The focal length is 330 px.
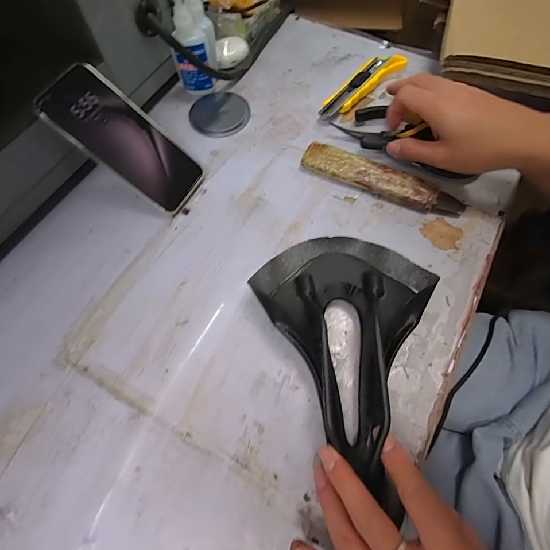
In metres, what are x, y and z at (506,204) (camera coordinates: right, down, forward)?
(0.265, -0.081, 0.378)

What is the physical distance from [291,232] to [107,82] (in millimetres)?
253

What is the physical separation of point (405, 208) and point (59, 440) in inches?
16.34

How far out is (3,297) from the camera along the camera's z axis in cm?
35.0

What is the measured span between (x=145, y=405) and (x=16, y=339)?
154mm

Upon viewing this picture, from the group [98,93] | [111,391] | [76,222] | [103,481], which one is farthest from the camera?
[76,222]

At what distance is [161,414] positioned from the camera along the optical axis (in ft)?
0.983

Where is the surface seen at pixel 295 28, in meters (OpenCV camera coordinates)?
(0.034, -0.400, 0.536)

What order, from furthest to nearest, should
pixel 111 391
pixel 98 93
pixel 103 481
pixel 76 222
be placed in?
1. pixel 76 222
2. pixel 98 93
3. pixel 111 391
4. pixel 103 481

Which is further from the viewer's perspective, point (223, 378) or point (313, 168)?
point (313, 168)

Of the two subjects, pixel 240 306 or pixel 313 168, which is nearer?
pixel 240 306

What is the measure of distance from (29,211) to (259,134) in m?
0.285

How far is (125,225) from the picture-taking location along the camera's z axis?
14.97 inches

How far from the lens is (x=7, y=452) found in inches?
11.40

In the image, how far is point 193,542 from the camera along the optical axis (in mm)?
263

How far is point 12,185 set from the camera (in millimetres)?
352

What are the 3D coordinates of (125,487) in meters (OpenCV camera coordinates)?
(-0.125, 0.178, 0.276)

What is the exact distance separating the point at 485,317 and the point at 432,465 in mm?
214

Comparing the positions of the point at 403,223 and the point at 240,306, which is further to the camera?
the point at 403,223

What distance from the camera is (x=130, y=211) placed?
38.6 centimetres

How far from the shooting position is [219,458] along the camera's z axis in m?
0.284

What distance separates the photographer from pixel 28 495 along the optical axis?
27.7 cm

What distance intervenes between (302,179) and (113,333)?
10.75 inches
